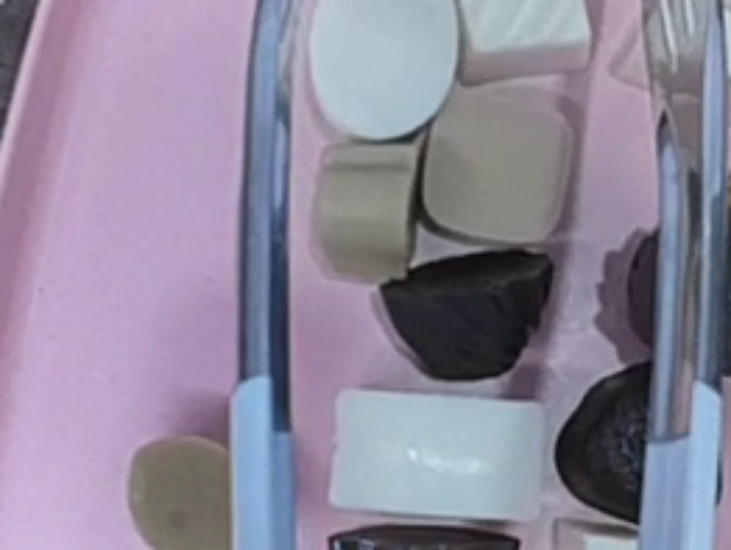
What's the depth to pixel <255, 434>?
about 8.5 centimeters
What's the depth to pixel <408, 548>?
about 15.9 centimeters
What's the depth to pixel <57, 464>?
about 17.7 centimeters
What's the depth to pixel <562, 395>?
about 17.6 centimeters
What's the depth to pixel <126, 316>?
about 18.0 centimeters
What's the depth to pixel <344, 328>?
about 17.9 centimeters
